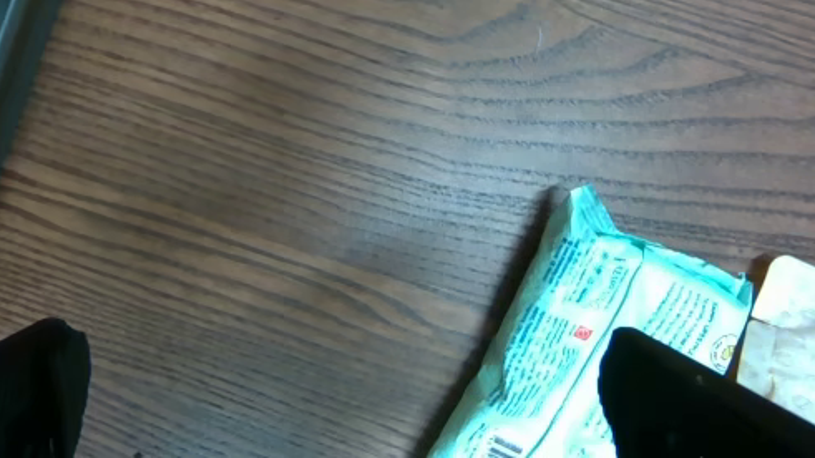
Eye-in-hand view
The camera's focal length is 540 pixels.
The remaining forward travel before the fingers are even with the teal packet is 3 in.
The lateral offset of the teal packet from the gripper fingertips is 4 in to the right.
